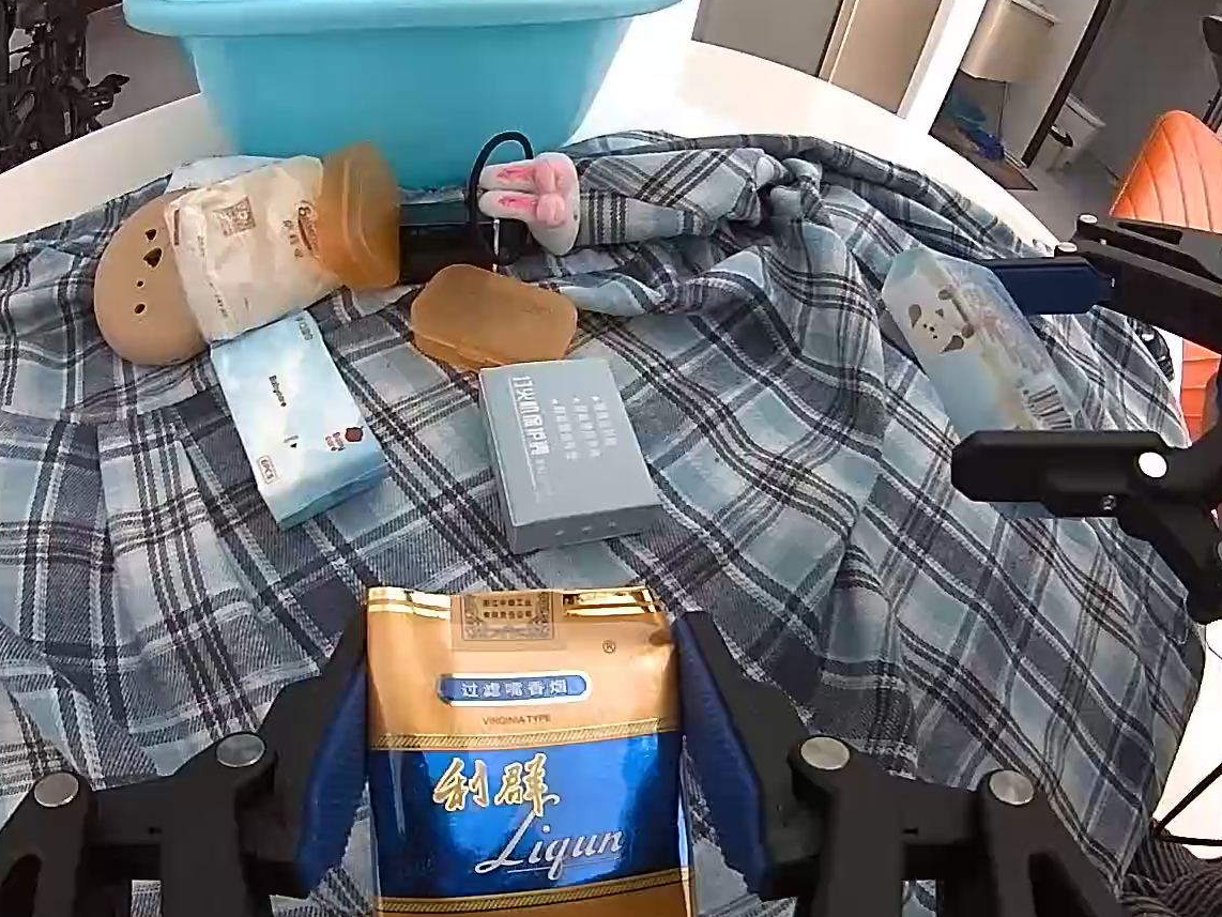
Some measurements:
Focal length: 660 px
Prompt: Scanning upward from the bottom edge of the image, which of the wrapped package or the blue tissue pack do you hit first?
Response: the blue tissue pack

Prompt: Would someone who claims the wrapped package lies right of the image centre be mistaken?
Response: yes

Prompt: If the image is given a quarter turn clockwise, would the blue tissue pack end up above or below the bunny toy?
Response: above

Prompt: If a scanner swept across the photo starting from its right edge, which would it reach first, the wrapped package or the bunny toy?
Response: the bunny toy

